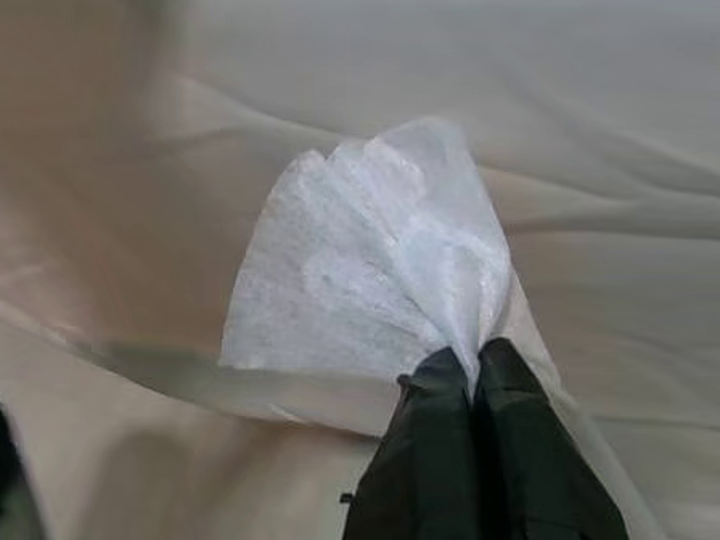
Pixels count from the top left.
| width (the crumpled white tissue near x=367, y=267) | 4.4 cm. |
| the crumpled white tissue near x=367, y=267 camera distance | 11.7 cm. |
